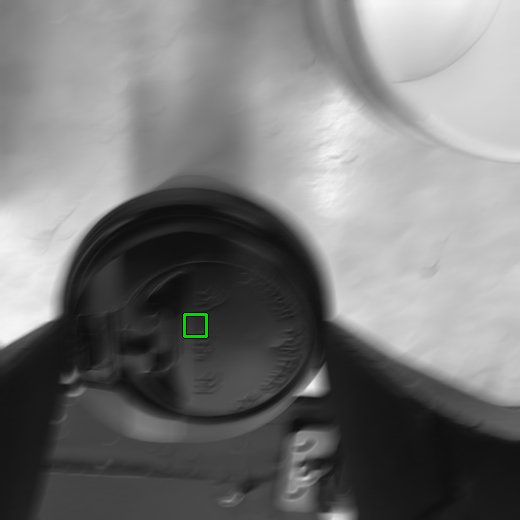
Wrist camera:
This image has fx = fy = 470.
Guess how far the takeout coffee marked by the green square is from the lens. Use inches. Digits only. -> 5.3
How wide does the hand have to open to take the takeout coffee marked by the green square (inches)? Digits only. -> 3.0
